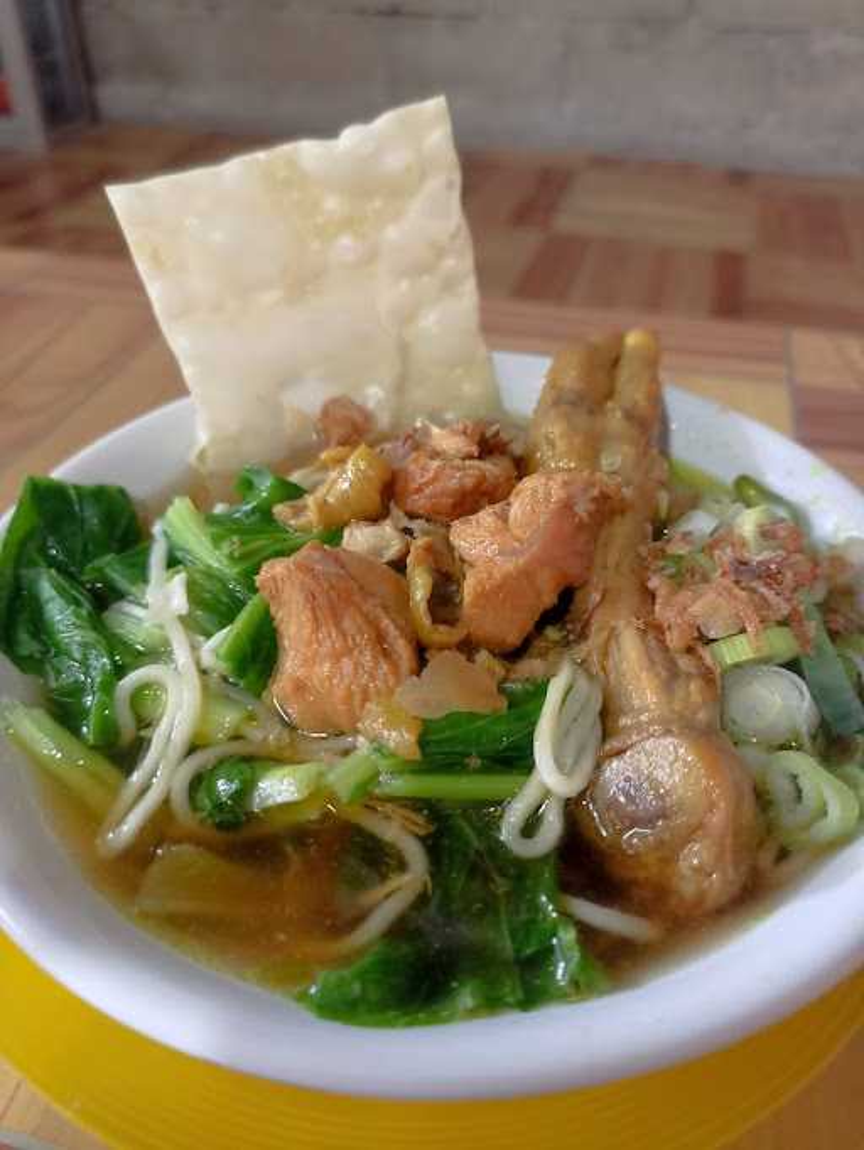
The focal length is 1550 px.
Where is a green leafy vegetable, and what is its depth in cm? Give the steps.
Position in the image: (466, 938)
Endpoints: (318, 1012), (557, 887)
Size in the image = √((557 − 318)² + (1012 − 887)²) = 270 px
Actual size ≈ 4.2 cm
Distance = focal length × actual size / size in the image = 1550 × 4.2 / 270 = 24.1 cm
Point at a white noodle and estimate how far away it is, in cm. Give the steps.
Position in the image: (171, 720)
Endpoints: (130, 845), (157, 528)
Size in the image = √((157 − 130)² + (845 − 528)²) = 318 px
Actual size ≈ 5.6 cm
Distance = focal length × actual size / size in the image = 1550 × 5.6 / 318 = 27.3 cm
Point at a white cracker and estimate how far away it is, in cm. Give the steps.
Position in the image: (316, 282)
Endpoints: (161, 319), (471, 248)
Size in the image = √((471 − 161)² + (319 − 248)²) = 318 px
Actual size ≈ 6.7 cm
Distance = focal length × actual size / size in the image = 1550 × 6.7 / 318 = 32.7 cm
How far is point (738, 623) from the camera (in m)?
0.27
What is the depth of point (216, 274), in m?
0.32
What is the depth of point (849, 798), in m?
0.26
